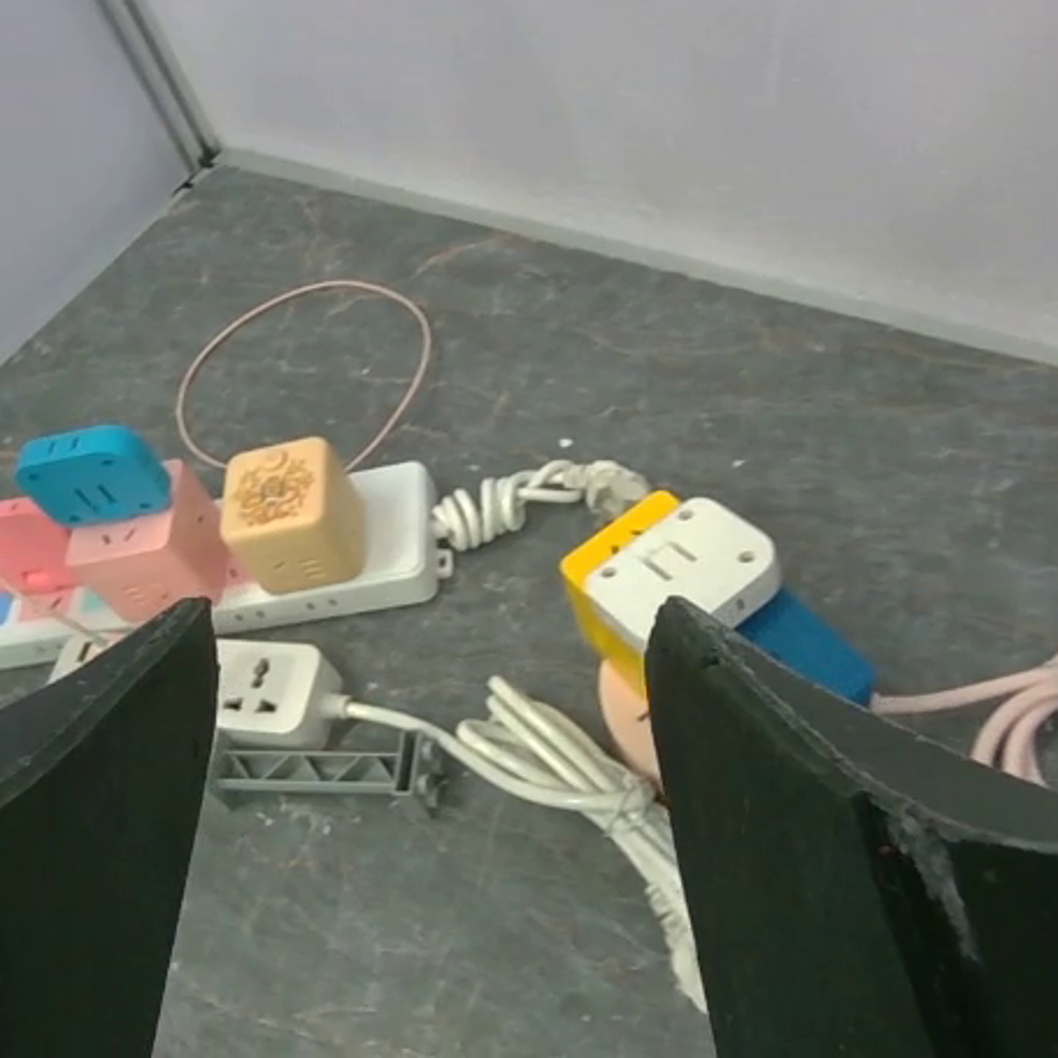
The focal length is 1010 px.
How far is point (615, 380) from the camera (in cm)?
60.2
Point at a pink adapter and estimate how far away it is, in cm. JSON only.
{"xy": [147, 559], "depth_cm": 50.5}
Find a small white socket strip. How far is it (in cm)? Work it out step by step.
Location: (696, 556)
Endpoints: (616, 631), (757, 529)
Apparent size = √((757 − 616)² + (631 − 529)²) = 174 px
Physical size ≈ 6.8 cm
Distance = focal length × physical size / apparent size = 1010 × 6.8 / 174 = 39.5 cm
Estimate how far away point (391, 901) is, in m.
0.45
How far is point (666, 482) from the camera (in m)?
0.55
